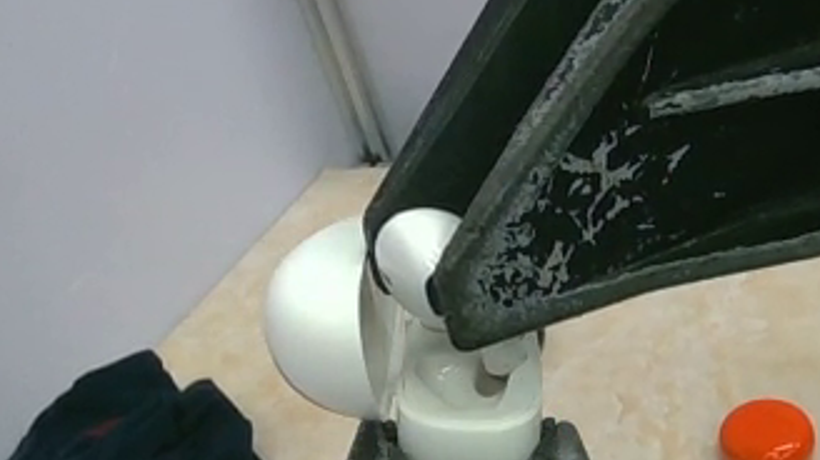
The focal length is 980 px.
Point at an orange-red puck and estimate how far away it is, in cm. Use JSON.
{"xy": [766, 438], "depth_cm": 50.8}
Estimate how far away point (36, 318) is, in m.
0.688
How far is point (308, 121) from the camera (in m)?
0.941
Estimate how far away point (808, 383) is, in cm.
55.7
